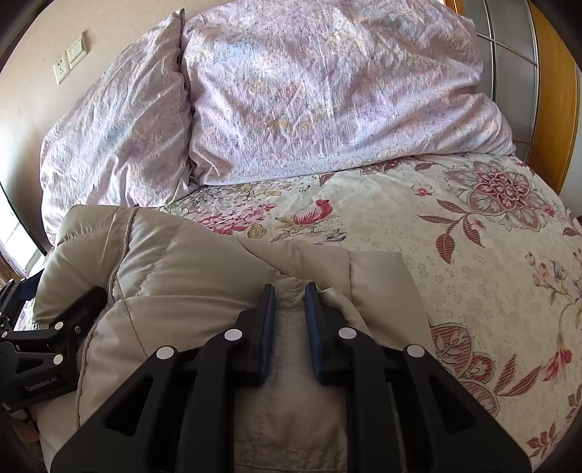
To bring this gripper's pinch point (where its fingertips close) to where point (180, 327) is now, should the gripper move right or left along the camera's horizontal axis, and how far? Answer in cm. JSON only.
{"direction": "left", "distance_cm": 4.6}

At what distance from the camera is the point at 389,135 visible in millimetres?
253

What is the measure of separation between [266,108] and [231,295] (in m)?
0.262

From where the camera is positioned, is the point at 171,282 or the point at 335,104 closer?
the point at 171,282

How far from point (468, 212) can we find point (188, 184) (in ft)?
1.234

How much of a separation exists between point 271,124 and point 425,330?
0.934 ft

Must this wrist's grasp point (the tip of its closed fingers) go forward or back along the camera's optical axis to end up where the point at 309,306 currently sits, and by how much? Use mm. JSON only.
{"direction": "back", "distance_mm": 37}

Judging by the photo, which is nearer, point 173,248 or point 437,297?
point 173,248

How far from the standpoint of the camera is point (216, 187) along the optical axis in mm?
315

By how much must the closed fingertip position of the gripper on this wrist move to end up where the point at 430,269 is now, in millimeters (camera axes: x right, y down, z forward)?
(111, -11, 24)

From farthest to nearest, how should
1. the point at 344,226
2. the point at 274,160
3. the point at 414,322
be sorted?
1. the point at 274,160
2. the point at 344,226
3. the point at 414,322

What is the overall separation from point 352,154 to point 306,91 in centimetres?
10.4

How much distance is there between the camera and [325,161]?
0.916ft

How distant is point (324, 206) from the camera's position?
23.4 cm

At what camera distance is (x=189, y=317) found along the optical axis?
83mm

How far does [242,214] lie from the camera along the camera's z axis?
0.827ft

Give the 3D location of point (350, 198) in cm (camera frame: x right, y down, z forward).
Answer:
(6.5, -4.2, 23.4)

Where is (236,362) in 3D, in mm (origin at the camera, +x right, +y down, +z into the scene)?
(-17, 40, 62)

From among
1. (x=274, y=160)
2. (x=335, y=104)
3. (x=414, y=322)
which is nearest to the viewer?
(x=414, y=322)

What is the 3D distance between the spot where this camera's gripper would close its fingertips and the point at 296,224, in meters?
0.105

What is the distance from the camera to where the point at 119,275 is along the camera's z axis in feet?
0.319

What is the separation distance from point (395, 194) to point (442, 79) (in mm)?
213

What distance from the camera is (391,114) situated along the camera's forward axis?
0.781ft

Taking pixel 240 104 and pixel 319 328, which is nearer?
pixel 319 328

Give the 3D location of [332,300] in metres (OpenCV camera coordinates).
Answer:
(0.019, 0.029, 0.099)

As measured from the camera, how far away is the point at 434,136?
0.240m

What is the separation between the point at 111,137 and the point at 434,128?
528mm
